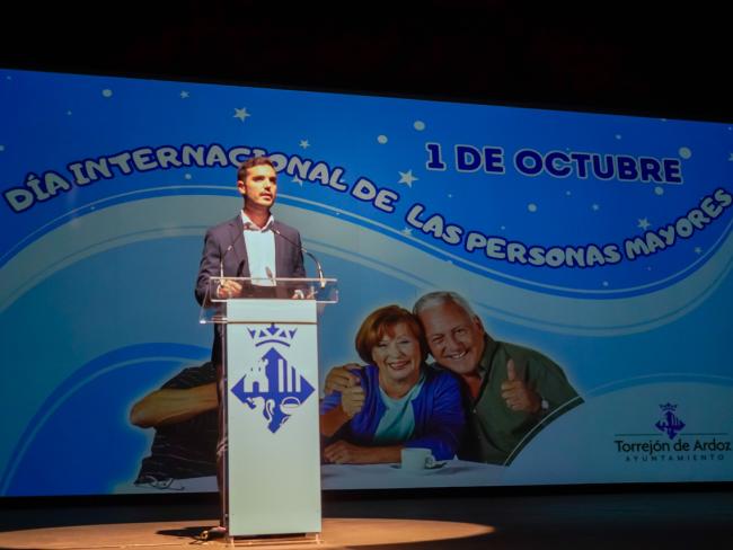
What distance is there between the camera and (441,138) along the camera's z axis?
17.4 feet

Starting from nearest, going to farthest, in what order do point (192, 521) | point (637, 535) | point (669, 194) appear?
point (637, 535), point (192, 521), point (669, 194)

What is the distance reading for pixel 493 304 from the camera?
205 inches

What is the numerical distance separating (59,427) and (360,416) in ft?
4.62

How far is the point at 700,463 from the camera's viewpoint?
17.7 feet

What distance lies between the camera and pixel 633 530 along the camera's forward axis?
3238mm

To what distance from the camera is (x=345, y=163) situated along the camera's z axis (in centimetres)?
514

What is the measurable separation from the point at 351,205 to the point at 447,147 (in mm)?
621

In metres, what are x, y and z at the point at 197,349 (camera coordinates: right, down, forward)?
(-0.80, 0.36, 4.80)

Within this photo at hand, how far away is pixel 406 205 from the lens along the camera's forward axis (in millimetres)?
5176

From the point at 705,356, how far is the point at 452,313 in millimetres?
1452

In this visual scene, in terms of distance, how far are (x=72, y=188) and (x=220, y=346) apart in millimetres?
1994

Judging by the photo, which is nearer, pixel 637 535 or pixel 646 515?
pixel 637 535

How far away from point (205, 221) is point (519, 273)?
1643 millimetres

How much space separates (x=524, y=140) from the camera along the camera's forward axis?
214 inches

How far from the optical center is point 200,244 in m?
4.90

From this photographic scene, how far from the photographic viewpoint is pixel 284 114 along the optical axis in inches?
201

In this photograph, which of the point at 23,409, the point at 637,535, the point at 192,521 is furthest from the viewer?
the point at 23,409

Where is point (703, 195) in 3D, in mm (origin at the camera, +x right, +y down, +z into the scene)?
(1879, -444, 5652)

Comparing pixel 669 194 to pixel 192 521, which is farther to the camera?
pixel 669 194

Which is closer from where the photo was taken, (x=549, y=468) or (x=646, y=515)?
(x=646, y=515)

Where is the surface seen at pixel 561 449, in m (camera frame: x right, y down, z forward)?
(1.00, 0.90, 5.22)

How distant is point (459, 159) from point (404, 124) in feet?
1.12
